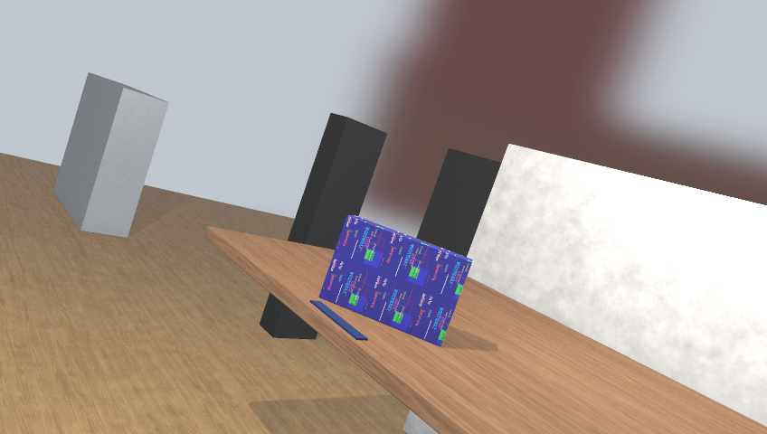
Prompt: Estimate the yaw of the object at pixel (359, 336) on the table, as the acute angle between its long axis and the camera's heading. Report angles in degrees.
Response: About 41°.

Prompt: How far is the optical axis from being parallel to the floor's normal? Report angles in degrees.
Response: About 85°.

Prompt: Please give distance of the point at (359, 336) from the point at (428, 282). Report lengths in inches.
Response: About 7.2 inches.

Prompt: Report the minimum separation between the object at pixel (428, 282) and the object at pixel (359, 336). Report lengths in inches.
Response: About 1.2 inches.

